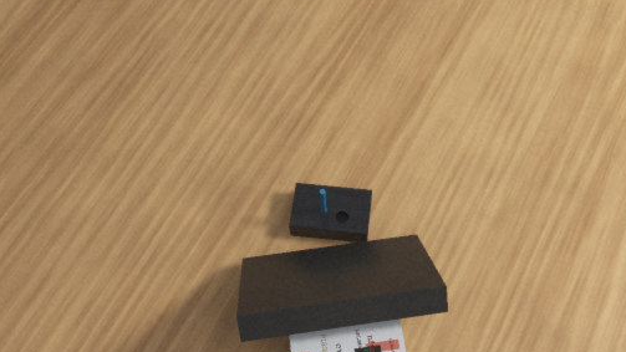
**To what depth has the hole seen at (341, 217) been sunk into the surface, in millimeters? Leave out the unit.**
8

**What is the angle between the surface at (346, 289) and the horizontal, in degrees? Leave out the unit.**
45

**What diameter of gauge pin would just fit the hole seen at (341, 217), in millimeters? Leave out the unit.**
12

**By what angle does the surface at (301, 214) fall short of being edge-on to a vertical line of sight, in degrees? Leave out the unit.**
90

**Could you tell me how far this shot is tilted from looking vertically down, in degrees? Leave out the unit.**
29

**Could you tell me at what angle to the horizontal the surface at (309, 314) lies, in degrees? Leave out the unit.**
45

